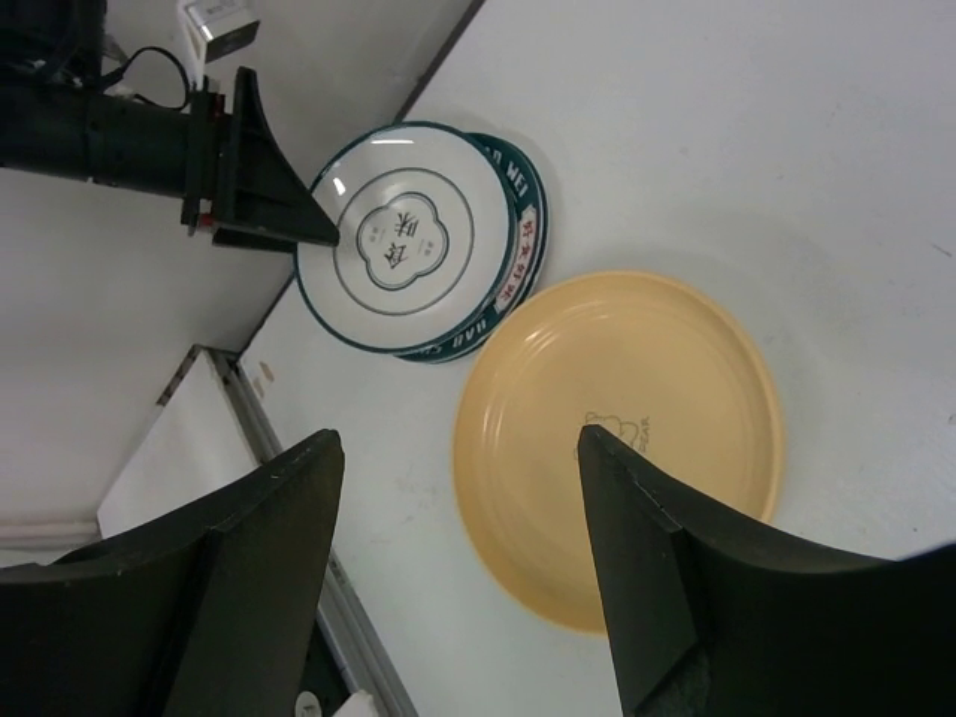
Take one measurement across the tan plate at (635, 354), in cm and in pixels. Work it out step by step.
Real span: about 19.6 cm
Opposite edges: (468, 532), (750, 341)
Apparent span = sqrt((750 - 468)^2 + (532 - 341)^2) = 341 px
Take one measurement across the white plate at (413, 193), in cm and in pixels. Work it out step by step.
Real span: about 17.9 cm
Opposite edges: (376, 350), (439, 126)
Apparent span = sqrt((439 - 376)^2 + (350 - 126)^2) = 233 px
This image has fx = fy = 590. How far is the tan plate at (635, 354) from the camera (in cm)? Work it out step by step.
Distance = focal length * real span / apparent span = 590 * 19.6 / 341 = 33.9 cm
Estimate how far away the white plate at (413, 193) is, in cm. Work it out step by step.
Distance = focal length * real span / apparent span = 590 * 17.9 / 233 = 45.3 cm
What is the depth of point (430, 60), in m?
0.603
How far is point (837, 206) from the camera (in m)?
0.311
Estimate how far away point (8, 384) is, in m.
0.565
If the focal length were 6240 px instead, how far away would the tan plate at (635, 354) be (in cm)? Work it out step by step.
Distance = focal length * real span / apparent span = 6240 * 19.6 / 341 = 358.7 cm
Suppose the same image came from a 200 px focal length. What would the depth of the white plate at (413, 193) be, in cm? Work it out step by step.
Distance = focal length * real span / apparent span = 200 * 17.9 / 233 = 15.4 cm
